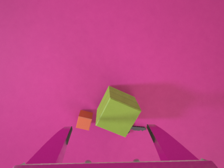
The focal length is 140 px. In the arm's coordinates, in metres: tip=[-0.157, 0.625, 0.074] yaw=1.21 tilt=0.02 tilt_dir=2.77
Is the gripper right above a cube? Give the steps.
Cube: at (117, 111)
Spot straight below the gripper: (109, 118)
Gap right in the picture ≈ 0.011 m
Gap up in the picture ≈ 0.010 m
Picture right, in the arm's axes = (cos(yaw), sin(yaw)) = (cos(1.21), sin(1.21)) = (0.353, 0.936)
Picture up, in the arm's axes = (-sin(yaw), cos(yaw)) = (-0.936, 0.353)
Move = gap right × picture right + gap up × picture up = 0.011 × (0.353, 0.936) + 0.010 × (-0.936, 0.353) = (-0.005, 0.014) m
New position = tip + move = (-0.157, 0.625) + (-0.005, 0.014) = (-0.162, 0.639) m
Distance to move = √((-0.005)² + 0.014²) = 0.015 m
Lined up (within 0.02 m)? 0.015 < 0.02, so yes
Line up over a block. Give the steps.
Block: at (84, 119)
Spot straight below the gripper: (109, 118)
Gap right in the picture ≈ -0.036 m
Gap up in the picture ≈ -0.017 m
Picture right, in the arm's axes = (cos(yaw), sin(yaw)) = (cos(1.21), sin(1.21)) = (0.353, 0.936)
Picture up, in the arm's axes = (-sin(yaw), cos(yaw)) = (-0.936, 0.353)
Move = gap right × picture right + gap up × picture up = -0.036 × (0.353, 0.936) + (-0.017) × (-0.936, 0.353) = (0.003, -0.040) m
New position = tip + move = (-0.157, 0.625) + (0.003, -0.040) = (-0.154, 0.585) m
Distance to move = √(0.003² + (-0.040)²) = 0.040 m
Lined up before moving (within 0.02 m)? 0.040 ≥ 0.02, so no
